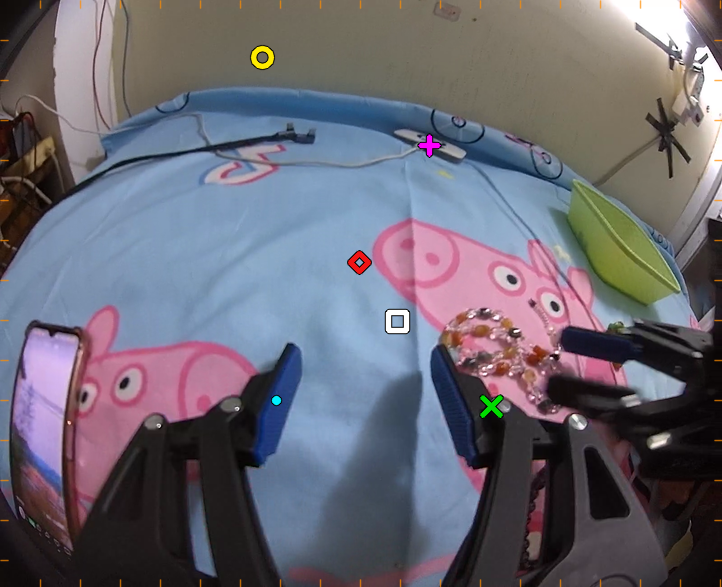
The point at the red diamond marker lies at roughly 0.170 m from the camera.
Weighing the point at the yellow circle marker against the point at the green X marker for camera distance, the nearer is the point at the green X marker.
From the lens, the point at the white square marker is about 0.147 m away.
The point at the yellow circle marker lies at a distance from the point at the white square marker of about 0.396 m.
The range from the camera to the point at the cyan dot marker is 0.084 m.
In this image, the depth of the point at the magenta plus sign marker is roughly 0.311 m.
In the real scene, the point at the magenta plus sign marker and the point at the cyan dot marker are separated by 0.332 m, point to point.
